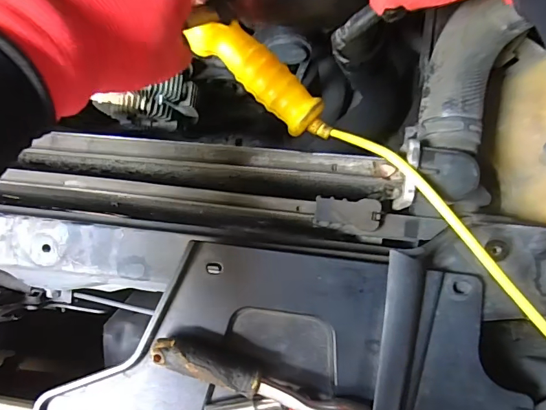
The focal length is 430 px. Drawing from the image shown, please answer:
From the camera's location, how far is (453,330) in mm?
342

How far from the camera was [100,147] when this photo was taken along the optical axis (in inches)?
13.83

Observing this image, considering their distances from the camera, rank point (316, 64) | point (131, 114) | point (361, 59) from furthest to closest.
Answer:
point (316, 64), point (131, 114), point (361, 59)

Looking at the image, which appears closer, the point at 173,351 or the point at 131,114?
the point at 173,351

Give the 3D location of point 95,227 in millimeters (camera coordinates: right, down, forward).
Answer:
(-153, 20, 361)

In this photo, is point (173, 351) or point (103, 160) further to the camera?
point (103, 160)

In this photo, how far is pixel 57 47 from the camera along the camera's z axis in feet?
0.640

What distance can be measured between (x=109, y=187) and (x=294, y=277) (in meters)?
0.170

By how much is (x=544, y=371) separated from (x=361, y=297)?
184 mm

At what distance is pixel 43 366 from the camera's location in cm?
80.5

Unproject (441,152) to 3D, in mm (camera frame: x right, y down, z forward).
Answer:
(122, -36, 338)

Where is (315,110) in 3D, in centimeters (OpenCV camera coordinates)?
(3.3, -7.6, 37.8)

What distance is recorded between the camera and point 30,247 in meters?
0.359

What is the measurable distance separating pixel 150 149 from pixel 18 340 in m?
0.649

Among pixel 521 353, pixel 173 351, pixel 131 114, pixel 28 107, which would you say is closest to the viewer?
pixel 28 107

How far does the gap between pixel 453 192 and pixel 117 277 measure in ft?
0.907

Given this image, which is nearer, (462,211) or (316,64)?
(462,211)

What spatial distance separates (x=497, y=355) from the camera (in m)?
0.411

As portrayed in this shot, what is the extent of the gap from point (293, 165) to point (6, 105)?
207 millimetres

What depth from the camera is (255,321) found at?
13.66 inches

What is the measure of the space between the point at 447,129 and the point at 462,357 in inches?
6.93

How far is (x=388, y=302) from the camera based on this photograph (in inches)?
12.63

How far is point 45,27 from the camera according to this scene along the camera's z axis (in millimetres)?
192
